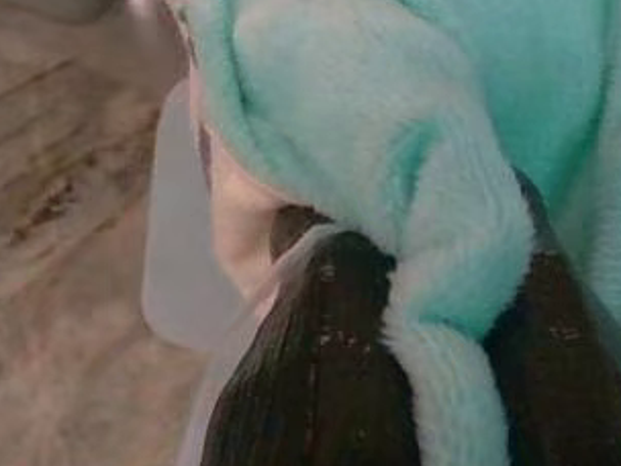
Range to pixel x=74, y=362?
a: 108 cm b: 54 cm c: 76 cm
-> a
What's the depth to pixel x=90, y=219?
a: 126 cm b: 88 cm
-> a
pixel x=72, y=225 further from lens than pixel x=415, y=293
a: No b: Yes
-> b
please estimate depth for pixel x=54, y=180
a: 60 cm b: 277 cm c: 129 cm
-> c
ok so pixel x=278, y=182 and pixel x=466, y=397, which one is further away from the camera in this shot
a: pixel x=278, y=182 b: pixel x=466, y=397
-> a
